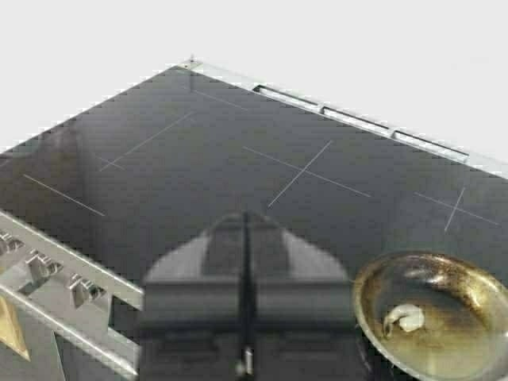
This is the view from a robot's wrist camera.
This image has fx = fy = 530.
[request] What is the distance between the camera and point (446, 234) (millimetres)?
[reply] It's 694 millimetres away.
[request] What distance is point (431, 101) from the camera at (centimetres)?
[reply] The camera is 87.3 centimetres from point (431, 101).
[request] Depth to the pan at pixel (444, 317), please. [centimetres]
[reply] 58.3 centimetres.
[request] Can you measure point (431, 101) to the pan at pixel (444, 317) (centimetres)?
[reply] About 42.4 centimetres apart.
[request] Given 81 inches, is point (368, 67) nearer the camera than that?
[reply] Yes
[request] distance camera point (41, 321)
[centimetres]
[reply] The camera is 69.9 centimetres from point (41, 321).
